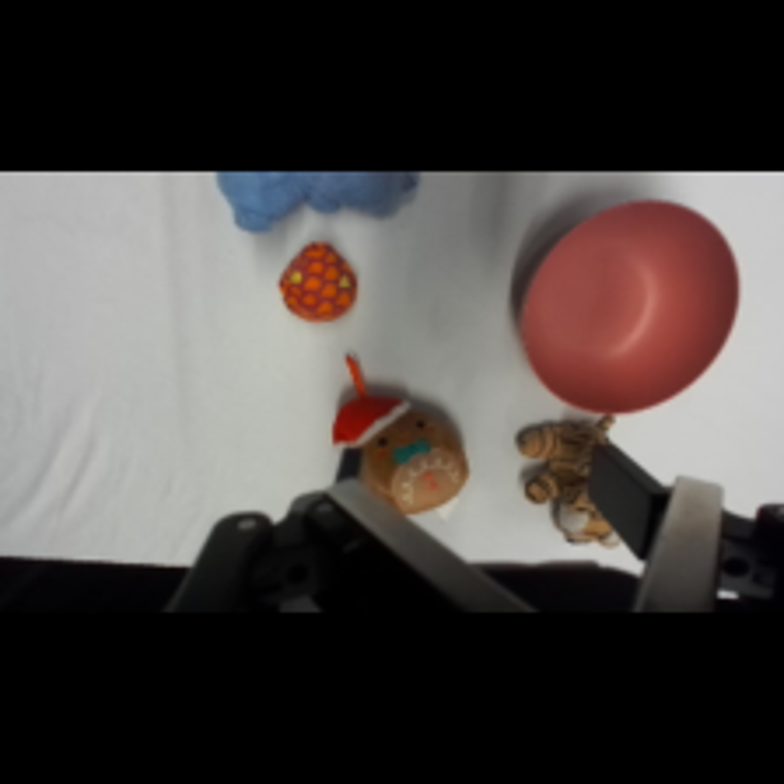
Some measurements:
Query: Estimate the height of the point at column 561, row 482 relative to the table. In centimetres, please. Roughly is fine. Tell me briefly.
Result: It's 2 centimetres up.
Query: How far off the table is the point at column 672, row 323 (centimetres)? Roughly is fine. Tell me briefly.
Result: Its height is 3 centimetres.
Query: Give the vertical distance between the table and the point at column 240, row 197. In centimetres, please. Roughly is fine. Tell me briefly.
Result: Its height is 7 centimetres.
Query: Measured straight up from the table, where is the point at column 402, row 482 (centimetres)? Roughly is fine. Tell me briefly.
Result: Its height is 8 centimetres.
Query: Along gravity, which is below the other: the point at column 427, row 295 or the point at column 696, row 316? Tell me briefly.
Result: It's the point at column 427, row 295.
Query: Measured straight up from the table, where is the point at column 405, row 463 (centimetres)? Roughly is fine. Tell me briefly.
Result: Its height is 8 centimetres.
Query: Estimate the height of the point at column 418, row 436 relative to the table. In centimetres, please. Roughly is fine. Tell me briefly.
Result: It's 6 centimetres up.
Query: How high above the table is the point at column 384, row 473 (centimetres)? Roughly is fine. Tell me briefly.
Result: It's 7 centimetres up.
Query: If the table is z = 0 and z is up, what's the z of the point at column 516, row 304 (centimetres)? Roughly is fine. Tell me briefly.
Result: Its height is 0 centimetres.
